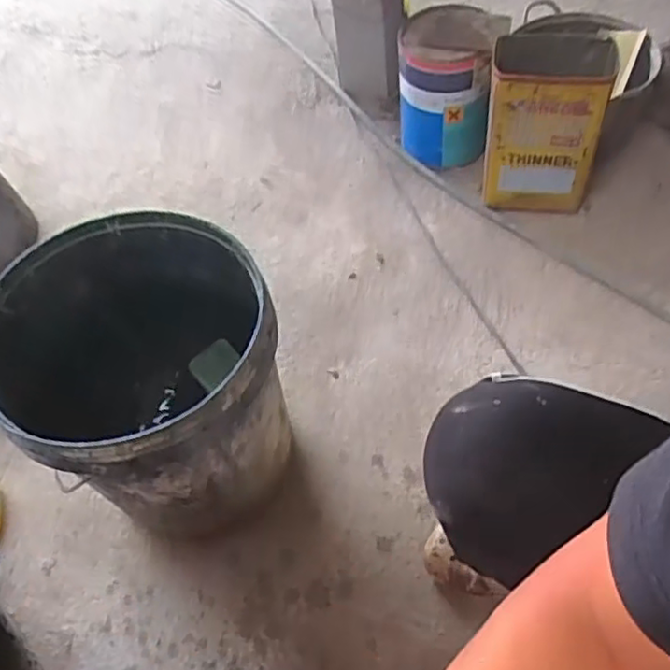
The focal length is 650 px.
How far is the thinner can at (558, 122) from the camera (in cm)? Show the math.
Endpoints: (549, 32), (549, 212)
Actual size: about 29.7 cm
Size in the image = 212 - 32 = 180 px
Depth = focal length * actual size / size in the image = 650 * 29.7 / 180 = 107.2 cm
